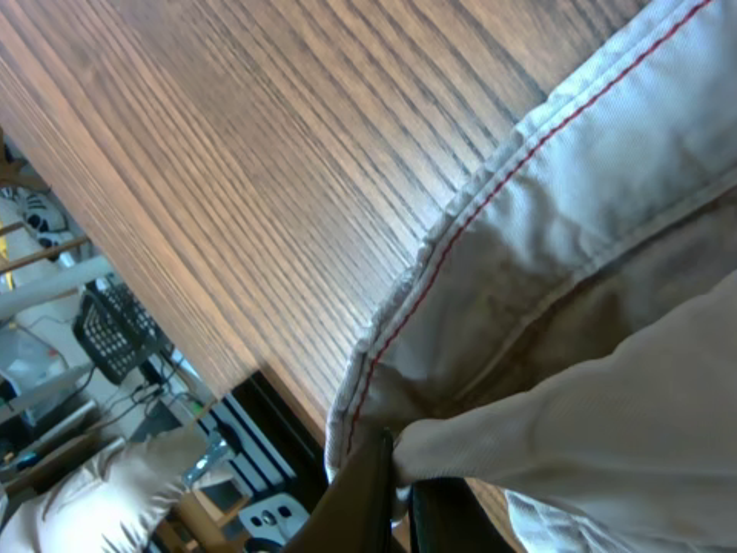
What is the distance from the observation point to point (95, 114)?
0.24 metres

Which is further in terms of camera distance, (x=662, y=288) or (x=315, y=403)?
(x=315, y=403)

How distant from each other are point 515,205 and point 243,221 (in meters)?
0.12

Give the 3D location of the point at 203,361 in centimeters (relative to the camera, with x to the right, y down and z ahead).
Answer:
(-9.1, 4.7, 28.3)

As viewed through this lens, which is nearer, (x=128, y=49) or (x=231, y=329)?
(x=128, y=49)

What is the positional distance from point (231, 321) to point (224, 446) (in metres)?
0.06

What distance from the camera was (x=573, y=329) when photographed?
5.14 inches

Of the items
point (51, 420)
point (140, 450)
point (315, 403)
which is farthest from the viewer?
point (51, 420)

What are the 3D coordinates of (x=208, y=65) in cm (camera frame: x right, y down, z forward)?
(-5.8, -7.6, 18.4)

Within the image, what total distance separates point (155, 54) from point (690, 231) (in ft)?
0.64

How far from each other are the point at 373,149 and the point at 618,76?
2.90 inches

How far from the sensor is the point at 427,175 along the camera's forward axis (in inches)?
5.89

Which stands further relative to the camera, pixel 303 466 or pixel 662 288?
pixel 303 466

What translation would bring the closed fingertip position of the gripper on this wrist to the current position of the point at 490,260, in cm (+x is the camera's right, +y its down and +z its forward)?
(2.7, -3.8, 3.8)

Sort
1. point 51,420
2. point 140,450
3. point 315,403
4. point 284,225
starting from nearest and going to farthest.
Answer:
point 284,225 → point 315,403 → point 140,450 → point 51,420

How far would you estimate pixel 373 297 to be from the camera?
0.18 metres

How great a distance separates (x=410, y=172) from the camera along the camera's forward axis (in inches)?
6.02

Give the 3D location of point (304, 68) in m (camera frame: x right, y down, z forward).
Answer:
(-0.020, -0.066, 0.159)

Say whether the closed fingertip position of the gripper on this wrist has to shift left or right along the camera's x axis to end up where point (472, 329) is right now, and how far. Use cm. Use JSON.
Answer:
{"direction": "right", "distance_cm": 2.3}

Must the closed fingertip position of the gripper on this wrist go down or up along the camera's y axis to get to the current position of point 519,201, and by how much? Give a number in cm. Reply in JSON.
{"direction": "up", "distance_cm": 5.3}

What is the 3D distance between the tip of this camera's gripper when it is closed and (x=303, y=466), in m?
0.16

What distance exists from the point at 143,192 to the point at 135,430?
8.938 feet

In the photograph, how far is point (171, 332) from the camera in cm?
29.1

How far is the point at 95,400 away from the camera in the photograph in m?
2.80

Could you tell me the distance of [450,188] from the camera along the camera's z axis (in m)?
0.15

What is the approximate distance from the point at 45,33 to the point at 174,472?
2.687ft

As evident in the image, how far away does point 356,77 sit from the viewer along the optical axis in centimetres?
15.0
